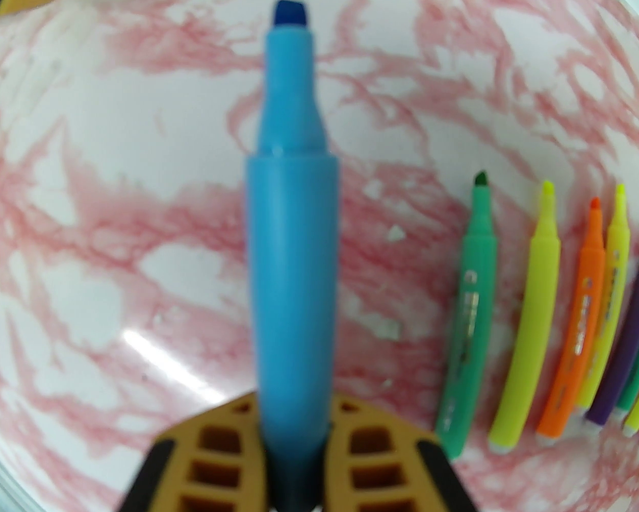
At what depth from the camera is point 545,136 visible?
0.428 ft

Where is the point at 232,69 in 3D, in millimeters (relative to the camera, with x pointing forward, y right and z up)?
(134, -39, 84)

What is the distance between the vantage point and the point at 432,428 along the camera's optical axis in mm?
129

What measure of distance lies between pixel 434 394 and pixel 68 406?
0.611 feet

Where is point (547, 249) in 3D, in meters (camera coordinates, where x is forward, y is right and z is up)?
(0.118, 0.096, 0.002)

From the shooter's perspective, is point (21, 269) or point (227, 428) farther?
point (21, 269)

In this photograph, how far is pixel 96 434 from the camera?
13.1cm

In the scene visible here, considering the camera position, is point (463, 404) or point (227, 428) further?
point (463, 404)

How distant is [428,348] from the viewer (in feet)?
0.42

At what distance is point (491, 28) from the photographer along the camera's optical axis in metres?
0.13

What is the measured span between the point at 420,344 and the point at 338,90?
0.361ft

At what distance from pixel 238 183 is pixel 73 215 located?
8.9 cm

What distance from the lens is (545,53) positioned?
5.17 inches

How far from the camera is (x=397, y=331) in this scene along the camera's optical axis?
0.13 m

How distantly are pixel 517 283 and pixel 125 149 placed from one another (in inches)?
7.36

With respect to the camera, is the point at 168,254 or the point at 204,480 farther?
the point at 168,254

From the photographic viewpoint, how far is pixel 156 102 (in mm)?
134

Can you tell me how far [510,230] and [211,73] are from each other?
15.1 cm

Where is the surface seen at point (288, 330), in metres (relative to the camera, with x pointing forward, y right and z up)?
(0.054, -0.005, -0.012)

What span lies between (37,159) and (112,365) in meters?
0.12

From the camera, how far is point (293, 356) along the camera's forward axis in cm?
5.5
